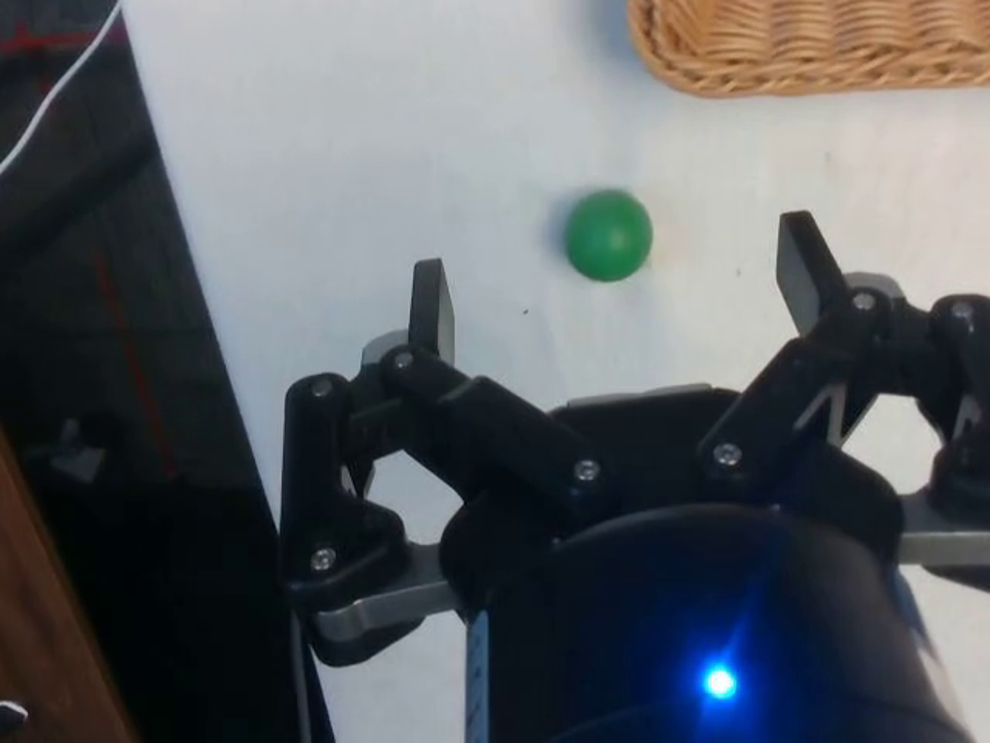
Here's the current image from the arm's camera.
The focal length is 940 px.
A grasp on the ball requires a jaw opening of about 42 mm.
